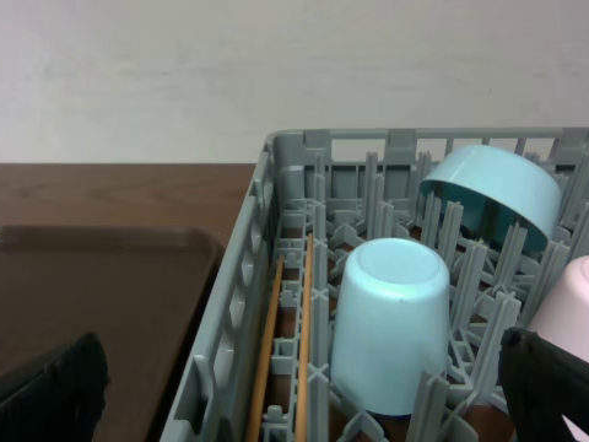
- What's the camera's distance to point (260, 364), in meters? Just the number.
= 0.273
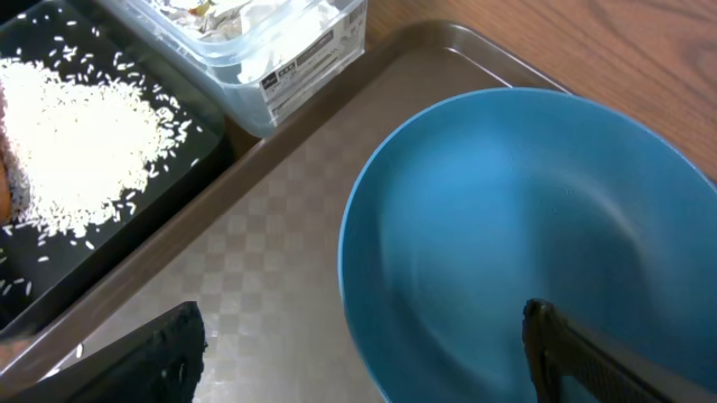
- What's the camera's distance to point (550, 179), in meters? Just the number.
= 0.233
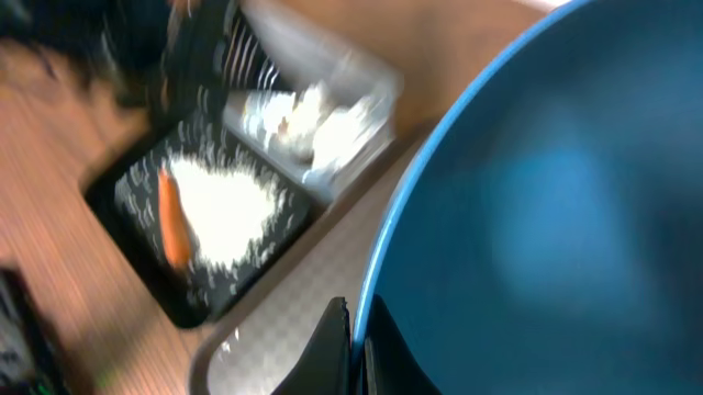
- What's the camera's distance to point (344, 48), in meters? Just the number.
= 0.510
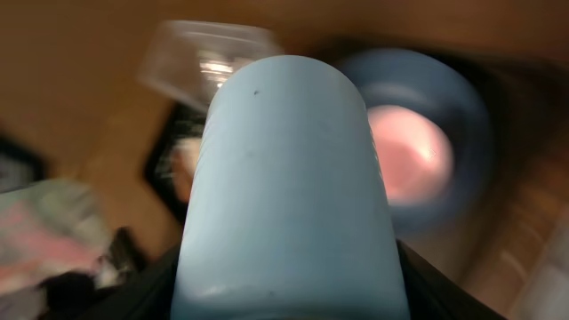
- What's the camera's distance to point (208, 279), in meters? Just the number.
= 0.063
